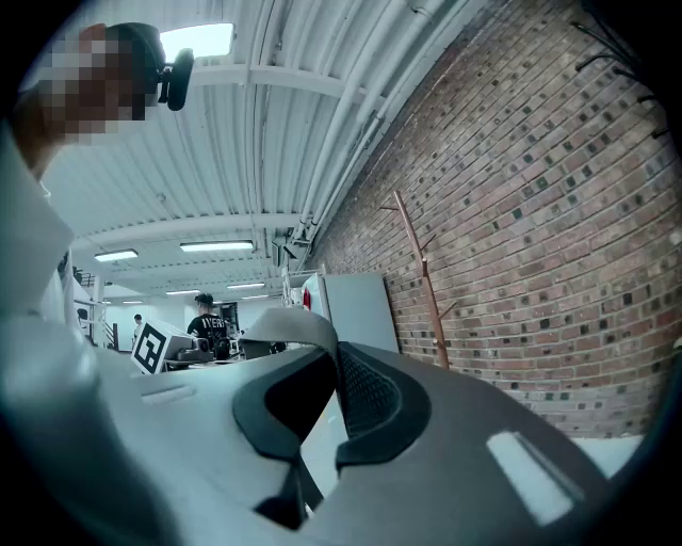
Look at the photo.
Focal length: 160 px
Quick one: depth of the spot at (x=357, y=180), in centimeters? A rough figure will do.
I'd estimate 159cm.
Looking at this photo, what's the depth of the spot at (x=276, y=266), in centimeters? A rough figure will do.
The camera is 386cm from the spot at (x=276, y=266).
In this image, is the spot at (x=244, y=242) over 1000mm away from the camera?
Yes
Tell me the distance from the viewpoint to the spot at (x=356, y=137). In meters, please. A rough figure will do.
The camera is 1.08m from the spot at (x=356, y=137).
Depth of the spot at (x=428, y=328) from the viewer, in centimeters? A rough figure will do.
94cm.
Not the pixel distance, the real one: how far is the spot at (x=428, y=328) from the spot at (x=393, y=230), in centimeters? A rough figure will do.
It's about 75cm.
